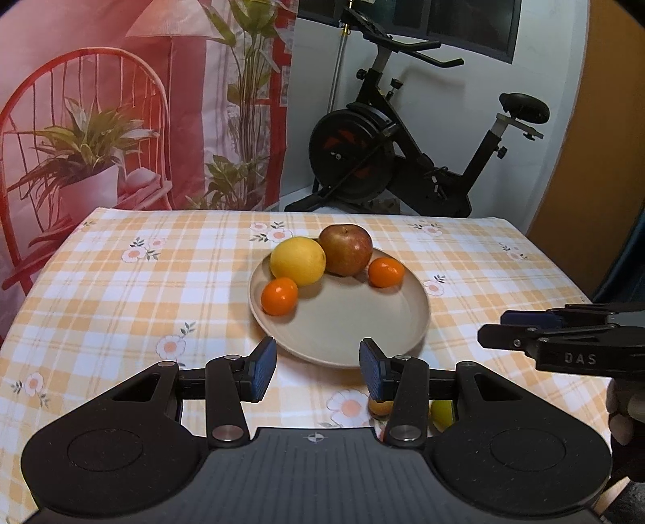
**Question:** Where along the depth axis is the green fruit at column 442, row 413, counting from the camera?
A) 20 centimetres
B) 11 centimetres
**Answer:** A

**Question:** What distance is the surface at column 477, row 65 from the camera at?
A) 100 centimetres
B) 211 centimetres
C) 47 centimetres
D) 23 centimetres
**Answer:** A

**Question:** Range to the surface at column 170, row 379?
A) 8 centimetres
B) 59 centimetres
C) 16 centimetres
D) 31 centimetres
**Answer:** A

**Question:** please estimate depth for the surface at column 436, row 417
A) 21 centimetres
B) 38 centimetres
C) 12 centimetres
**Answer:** A

